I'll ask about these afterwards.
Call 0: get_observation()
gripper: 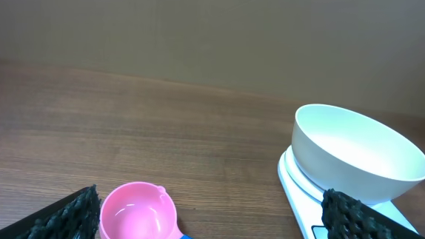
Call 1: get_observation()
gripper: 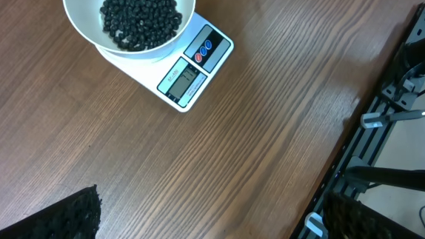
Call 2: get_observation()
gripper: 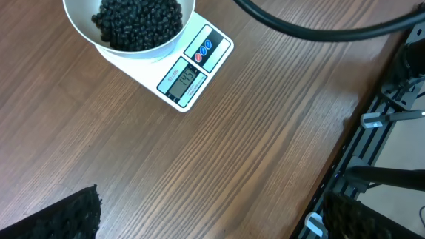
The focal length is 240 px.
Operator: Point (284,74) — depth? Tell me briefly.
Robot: The depth is 43.5 cm.
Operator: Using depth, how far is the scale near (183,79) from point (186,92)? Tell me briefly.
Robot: About 2.1 cm.
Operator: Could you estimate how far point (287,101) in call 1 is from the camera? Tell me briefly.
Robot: 42.3 cm.
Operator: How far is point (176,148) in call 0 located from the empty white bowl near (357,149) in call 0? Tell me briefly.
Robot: 28.8 cm or so.
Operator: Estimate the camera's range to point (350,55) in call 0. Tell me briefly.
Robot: Depth: 59.5 cm.
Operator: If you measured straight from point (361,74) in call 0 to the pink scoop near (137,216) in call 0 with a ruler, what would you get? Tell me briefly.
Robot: The distance is about 63.8 cm.
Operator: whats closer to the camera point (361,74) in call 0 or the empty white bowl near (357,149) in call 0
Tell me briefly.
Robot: The empty white bowl near (357,149) in call 0.
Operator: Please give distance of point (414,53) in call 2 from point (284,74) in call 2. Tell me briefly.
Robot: Somewhere around 22.6 cm.
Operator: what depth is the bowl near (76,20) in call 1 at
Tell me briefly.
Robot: 30.1 cm.
